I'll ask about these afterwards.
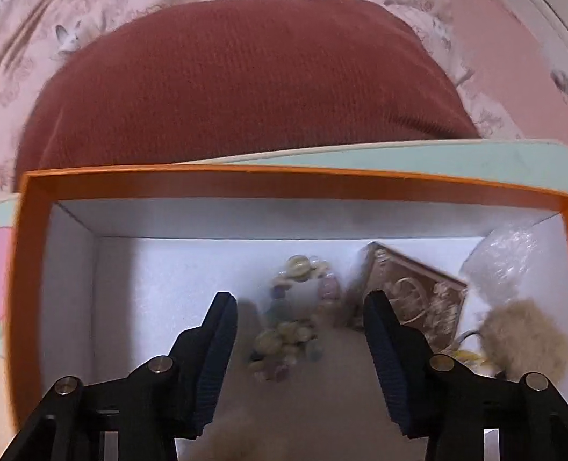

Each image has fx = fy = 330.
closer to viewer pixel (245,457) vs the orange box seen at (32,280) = The orange box seen at (32,280).
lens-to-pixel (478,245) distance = 0.167 m.
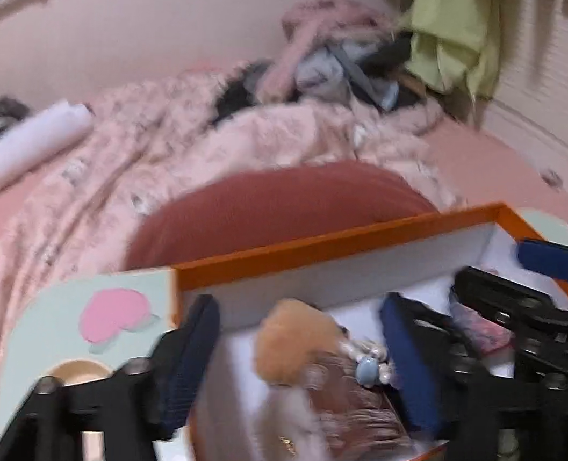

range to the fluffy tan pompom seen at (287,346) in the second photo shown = 0.170 m.
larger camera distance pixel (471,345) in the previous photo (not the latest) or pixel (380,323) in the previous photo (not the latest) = Pixel (471,345) in the previous photo (not the latest).
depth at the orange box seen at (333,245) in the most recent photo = 0.196 m.
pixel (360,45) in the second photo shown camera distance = 0.862 m.
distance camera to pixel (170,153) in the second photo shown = 0.684 m.
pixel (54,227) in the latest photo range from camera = 0.514 m.
